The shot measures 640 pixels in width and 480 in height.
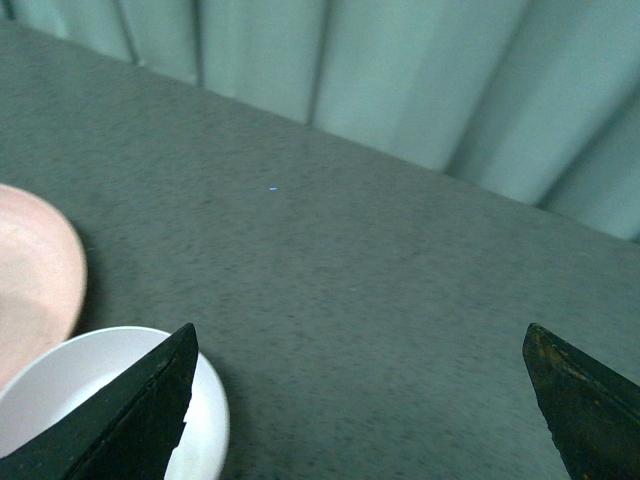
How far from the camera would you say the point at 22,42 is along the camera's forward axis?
1.683 ft

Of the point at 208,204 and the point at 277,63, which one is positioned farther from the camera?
the point at 277,63

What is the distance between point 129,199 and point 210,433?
0.24 metres

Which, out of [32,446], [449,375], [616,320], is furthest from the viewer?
[616,320]

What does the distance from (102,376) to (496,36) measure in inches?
16.29

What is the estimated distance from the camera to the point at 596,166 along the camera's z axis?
0.44 m

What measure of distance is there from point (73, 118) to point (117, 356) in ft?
1.04

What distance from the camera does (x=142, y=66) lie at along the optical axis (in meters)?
0.50

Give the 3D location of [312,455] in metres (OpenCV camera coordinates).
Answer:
(-0.005, 0.139, 0.262)

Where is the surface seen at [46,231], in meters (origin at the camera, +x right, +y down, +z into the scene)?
(-0.220, -0.011, 0.317)

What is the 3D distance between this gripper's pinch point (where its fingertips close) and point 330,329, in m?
0.23

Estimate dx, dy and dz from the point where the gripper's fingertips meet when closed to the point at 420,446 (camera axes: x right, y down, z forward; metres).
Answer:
(0.062, 0.117, 0.174)

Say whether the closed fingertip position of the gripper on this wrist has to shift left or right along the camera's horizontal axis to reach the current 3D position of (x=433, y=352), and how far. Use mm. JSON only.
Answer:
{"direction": "right", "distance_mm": 84}

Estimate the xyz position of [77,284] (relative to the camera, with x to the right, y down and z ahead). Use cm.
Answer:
(-17.9, 2.9, 29.1)

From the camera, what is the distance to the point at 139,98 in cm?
47.5

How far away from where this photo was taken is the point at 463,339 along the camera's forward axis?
1.091 feet

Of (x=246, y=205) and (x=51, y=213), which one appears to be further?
(x=246, y=205)

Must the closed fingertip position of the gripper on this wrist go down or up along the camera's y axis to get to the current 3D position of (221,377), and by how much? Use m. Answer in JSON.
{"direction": "down", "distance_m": 0.073}

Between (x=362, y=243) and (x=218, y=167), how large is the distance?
17.3cm

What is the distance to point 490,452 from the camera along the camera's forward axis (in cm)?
27.8

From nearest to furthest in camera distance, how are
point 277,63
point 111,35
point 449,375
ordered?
point 449,375, point 277,63, point 111,35

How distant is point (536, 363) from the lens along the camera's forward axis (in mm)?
95

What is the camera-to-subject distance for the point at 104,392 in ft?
0.24

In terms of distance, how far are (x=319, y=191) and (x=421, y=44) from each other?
16.9cm

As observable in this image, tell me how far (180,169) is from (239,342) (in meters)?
0.20

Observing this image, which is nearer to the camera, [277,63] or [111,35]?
[277,63]

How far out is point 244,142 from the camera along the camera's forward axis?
450mm
